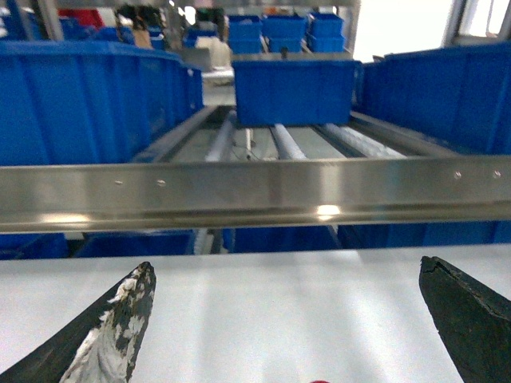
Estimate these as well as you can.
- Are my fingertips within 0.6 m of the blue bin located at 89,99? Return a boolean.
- True
